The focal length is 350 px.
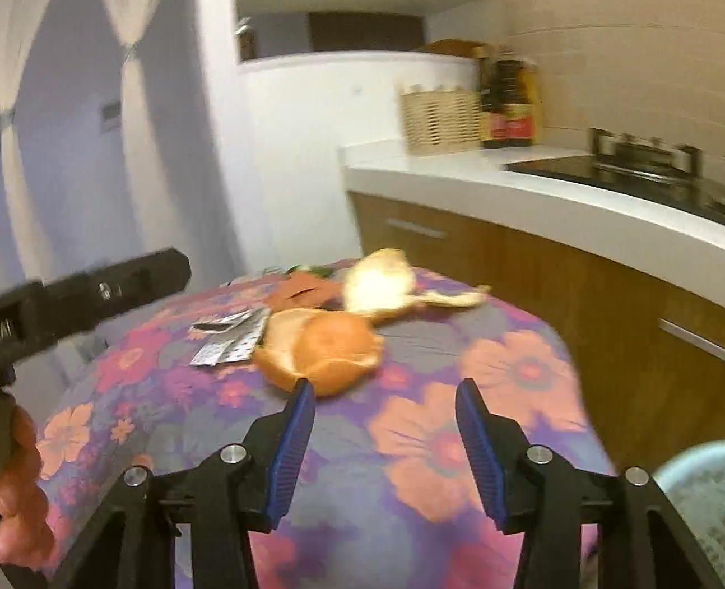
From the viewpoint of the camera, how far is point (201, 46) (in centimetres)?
45.5

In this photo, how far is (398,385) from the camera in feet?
0.877

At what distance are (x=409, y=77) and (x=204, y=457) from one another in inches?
31.93

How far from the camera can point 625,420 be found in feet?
1.015

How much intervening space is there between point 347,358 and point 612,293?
0.277 metres

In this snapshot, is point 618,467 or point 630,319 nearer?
point 630,319

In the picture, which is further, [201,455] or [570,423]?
[201,455]

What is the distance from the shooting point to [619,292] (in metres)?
0.282

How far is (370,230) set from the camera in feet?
2.322

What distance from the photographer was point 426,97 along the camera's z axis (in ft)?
2.066

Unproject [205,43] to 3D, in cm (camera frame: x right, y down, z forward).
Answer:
(-29.2, -45.1, 45.1)

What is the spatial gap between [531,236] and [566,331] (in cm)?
12.4

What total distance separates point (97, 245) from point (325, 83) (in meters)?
1.602

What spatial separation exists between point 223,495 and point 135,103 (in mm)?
1002

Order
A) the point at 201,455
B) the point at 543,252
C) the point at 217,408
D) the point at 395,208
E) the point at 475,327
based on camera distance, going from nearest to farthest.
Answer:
the point at 201,455, the point at 217,408, the point at 475,327, the point at 543,252, the point at 395,208

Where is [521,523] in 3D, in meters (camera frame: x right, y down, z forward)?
(0.034, 0.051, 0.058)

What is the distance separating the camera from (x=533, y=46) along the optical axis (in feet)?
2.275

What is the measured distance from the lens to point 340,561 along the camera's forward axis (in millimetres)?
150

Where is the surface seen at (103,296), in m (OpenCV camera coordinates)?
(-0.090, 0.000, 0.095)

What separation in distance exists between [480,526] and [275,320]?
222 millimetres

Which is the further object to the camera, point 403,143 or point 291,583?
point 403,143

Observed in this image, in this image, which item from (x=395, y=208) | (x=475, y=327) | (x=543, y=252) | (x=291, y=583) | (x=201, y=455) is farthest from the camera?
(x=395, y=208)

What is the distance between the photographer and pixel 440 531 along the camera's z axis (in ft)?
0.512
